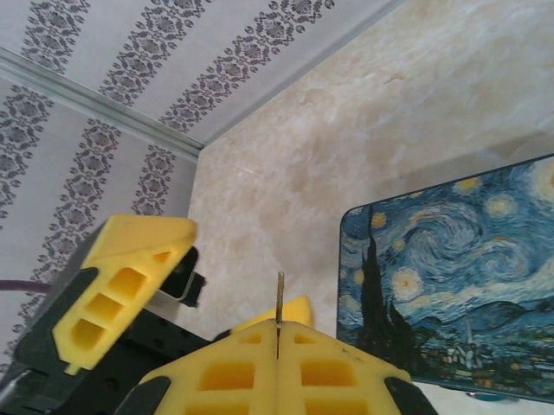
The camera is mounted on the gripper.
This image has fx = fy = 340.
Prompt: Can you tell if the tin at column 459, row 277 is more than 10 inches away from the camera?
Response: No

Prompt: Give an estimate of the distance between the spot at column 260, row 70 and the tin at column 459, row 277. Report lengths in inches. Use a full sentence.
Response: The real-world distance between the spot at column 260, row 70 and the tin at column 459, row 277 is approximately 20.8 inches.

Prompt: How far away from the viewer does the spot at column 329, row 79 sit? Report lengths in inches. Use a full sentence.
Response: The distance between the camera and the spot at column 329, row 79 comes out to 19.9 inches.

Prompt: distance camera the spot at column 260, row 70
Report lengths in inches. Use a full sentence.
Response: The camera sees the spot at column 260, row 70 at a depth of 24.4 inches.

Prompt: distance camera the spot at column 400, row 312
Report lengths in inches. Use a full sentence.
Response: From the viewpoint of this photo, the spot at column 400, row 312 is 9.1 inches away.

